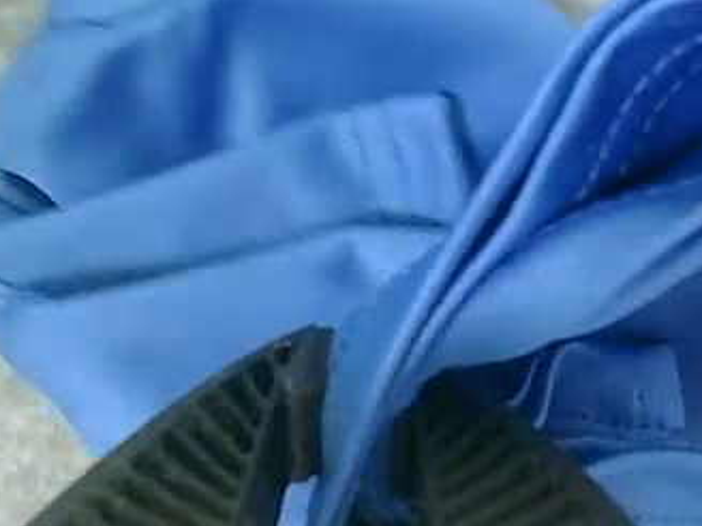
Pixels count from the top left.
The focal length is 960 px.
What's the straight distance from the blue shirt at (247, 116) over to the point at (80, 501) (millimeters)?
80 mm
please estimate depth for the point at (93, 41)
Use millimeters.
156 mm
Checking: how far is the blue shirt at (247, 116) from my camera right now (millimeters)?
162 mm
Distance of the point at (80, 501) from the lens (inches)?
3.9 in
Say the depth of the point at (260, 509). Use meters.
0.105 m
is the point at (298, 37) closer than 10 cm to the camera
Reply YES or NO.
NO
